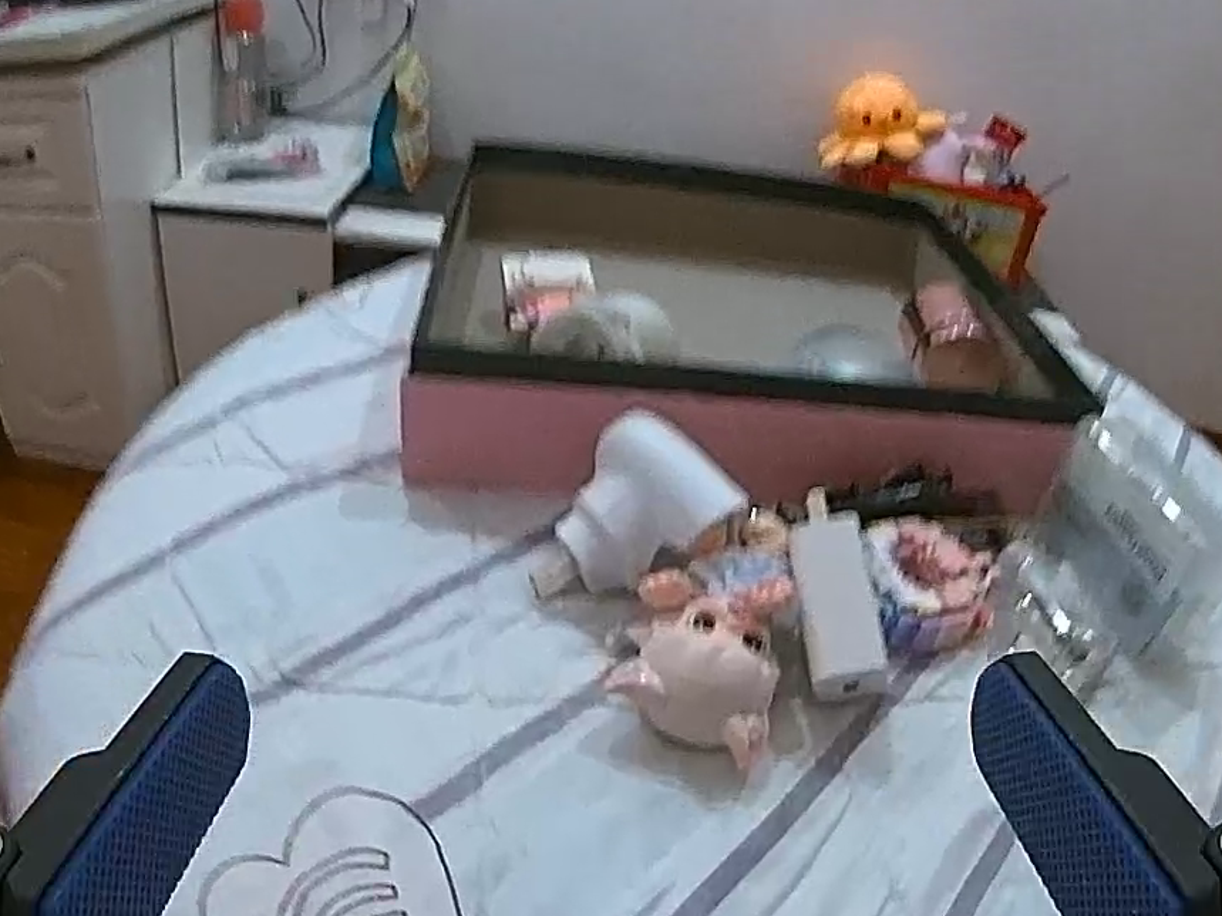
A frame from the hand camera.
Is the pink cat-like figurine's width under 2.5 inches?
Yes.
